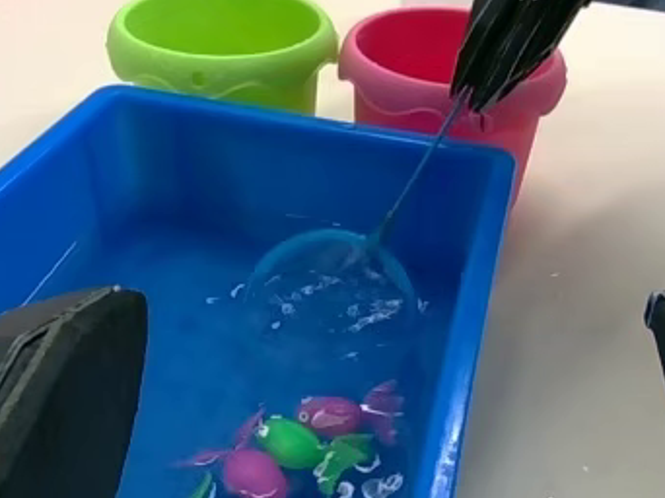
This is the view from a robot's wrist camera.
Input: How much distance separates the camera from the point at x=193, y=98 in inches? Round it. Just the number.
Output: 14
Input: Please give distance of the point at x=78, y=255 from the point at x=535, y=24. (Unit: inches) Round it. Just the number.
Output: 9
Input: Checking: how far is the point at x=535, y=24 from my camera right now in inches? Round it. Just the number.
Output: 12
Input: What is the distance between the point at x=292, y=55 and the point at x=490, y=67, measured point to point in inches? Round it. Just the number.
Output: 4
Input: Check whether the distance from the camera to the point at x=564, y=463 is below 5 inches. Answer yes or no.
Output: no
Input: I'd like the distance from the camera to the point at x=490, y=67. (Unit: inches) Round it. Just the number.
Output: 13
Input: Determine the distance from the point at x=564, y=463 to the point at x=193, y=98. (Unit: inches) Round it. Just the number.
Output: 9
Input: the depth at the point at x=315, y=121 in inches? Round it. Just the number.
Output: 14
